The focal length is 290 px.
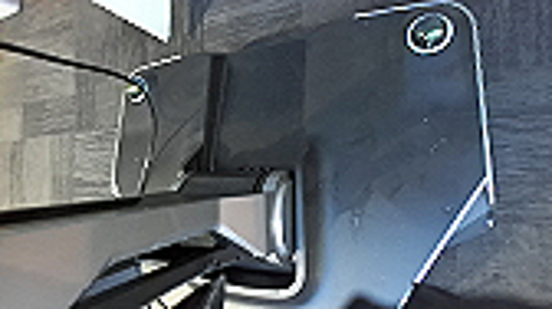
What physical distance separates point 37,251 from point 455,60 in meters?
0.466

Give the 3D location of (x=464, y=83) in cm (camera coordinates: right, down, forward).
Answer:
(25.4, -9.5, 36.8)

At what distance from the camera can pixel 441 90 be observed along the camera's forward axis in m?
0.378

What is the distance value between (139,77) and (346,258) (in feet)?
1.781

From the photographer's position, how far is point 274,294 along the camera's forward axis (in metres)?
0.395

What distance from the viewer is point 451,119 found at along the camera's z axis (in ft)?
1.206

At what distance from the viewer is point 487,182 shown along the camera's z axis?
34.3 centimetres

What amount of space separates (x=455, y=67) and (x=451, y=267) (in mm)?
457

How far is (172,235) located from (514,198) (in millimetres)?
677

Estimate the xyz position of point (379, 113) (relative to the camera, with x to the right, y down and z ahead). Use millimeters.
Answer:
(158, -62, 406)

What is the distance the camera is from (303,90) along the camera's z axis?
19.50 inches

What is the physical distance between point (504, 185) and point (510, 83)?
209 millimetres

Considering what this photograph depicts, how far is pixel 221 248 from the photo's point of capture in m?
0.307

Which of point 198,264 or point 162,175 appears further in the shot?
point 162,175

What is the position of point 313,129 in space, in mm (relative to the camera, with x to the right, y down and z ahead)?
(70, -42, 441)

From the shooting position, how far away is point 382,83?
41.0cm

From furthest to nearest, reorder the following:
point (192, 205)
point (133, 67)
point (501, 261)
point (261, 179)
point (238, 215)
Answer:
point (133, 67)
point (501, 261)
point (261, 179)
point (238, 215)
point (192, 205)

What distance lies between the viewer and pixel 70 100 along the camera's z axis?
1138 mm

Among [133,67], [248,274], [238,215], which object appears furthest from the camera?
[133,67]

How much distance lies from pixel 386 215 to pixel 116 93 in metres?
1.011

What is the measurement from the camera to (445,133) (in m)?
0.368

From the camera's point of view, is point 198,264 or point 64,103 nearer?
point 198,264

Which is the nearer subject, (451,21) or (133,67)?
(451,21)
